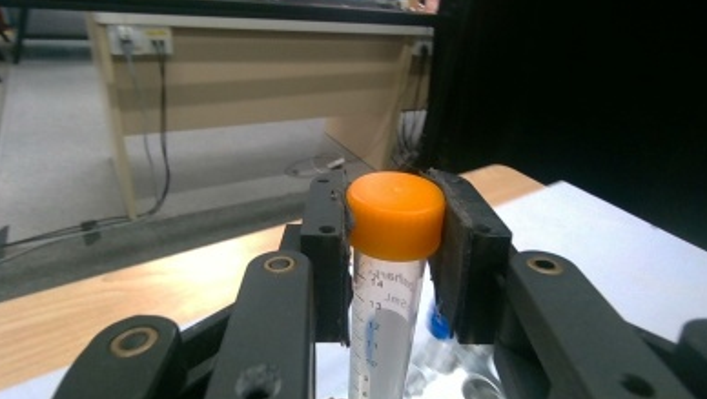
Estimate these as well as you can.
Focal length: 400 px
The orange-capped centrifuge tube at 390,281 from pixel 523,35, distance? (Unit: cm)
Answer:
Around 143.3 cm.
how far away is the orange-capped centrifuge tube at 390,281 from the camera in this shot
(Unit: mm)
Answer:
Around 94 mm.
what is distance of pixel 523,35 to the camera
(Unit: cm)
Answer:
Around 129.6 cm.
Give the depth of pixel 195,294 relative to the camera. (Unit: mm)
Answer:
Around 337 mm.
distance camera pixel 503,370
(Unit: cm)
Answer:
Around 7.6 cm.
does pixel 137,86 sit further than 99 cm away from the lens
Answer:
Yes.
